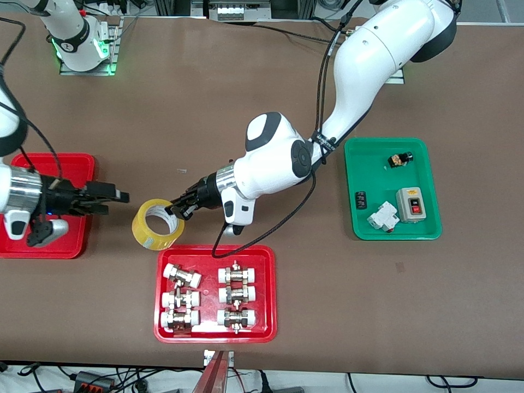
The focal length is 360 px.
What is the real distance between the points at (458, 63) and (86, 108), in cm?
133.1
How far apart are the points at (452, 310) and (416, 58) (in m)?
0.708
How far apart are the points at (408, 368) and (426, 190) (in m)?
0.517
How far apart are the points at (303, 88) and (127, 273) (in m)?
0.845
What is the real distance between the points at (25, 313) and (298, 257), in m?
0.797
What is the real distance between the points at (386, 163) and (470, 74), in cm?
49.1
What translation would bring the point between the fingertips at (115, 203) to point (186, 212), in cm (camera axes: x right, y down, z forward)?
16.3, 1.9, -4.3
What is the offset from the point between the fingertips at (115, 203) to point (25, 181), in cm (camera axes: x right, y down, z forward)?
-10.5, -4.2, -17.3
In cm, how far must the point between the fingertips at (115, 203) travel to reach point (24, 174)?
20.9
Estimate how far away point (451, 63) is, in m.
1.284
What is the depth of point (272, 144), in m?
0.662
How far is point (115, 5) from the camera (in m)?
2.214
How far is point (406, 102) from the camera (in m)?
1.226
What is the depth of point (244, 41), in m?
1.307
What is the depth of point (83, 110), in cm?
122.4
